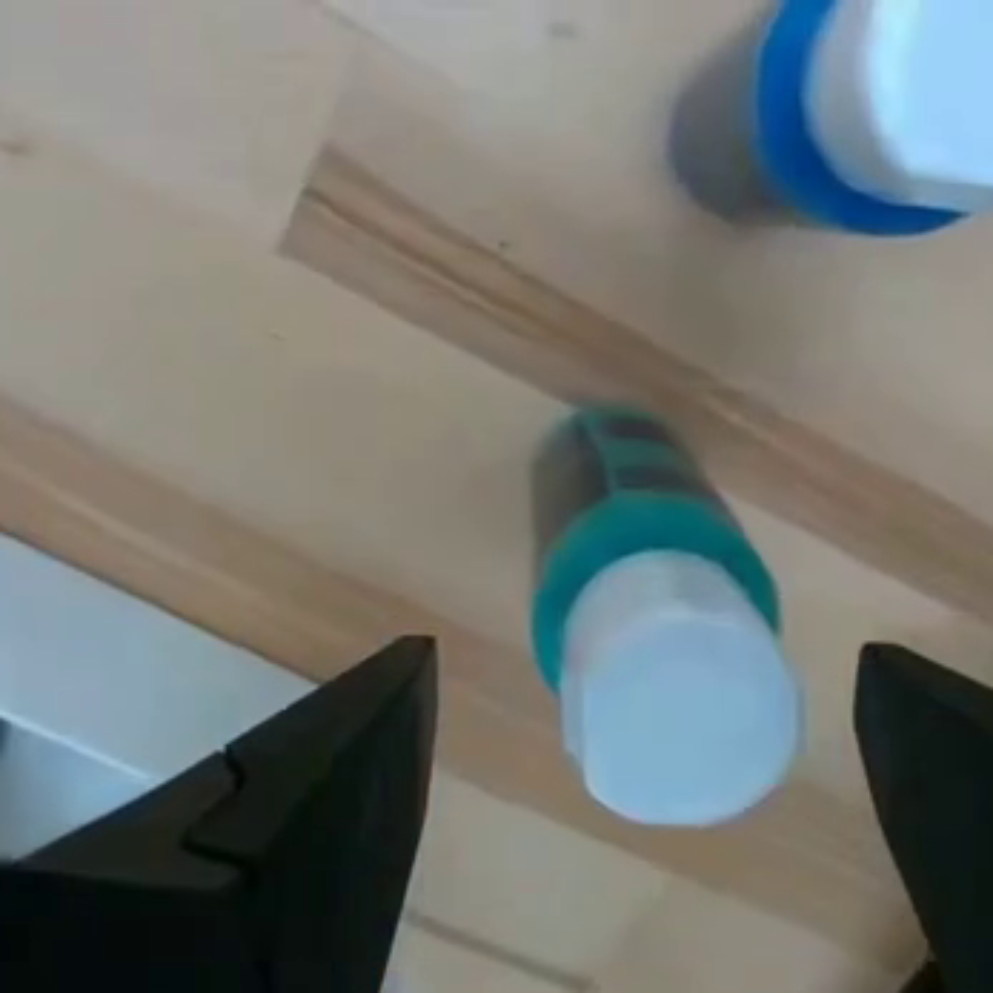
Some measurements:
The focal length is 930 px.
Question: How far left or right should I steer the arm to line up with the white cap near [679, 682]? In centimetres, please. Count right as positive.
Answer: 0.2

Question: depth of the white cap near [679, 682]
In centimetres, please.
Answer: 10.1

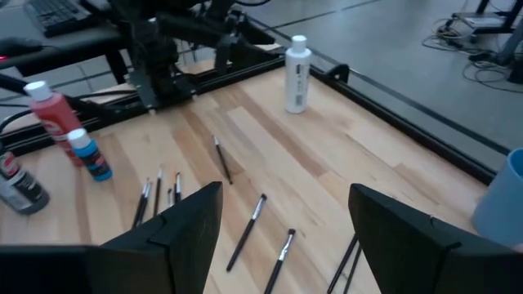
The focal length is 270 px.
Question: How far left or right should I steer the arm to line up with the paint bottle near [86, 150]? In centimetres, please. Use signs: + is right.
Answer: -30.0

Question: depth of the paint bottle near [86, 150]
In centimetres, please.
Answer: 43.2

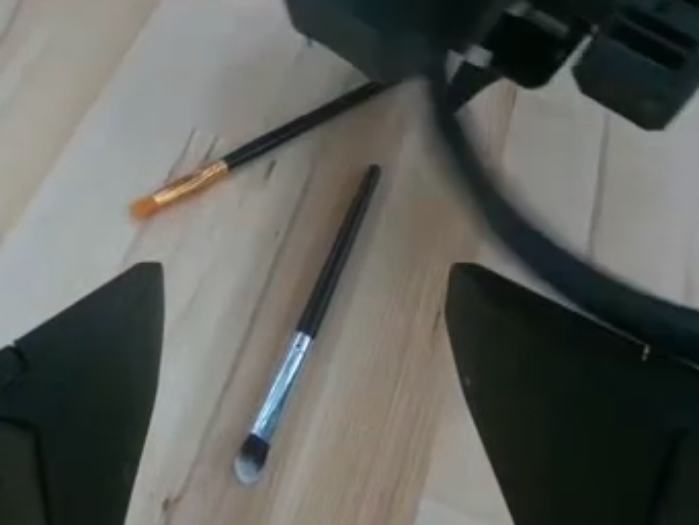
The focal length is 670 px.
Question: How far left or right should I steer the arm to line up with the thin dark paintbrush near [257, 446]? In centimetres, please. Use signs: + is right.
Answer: -1.1

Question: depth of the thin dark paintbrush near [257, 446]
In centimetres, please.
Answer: 22.5

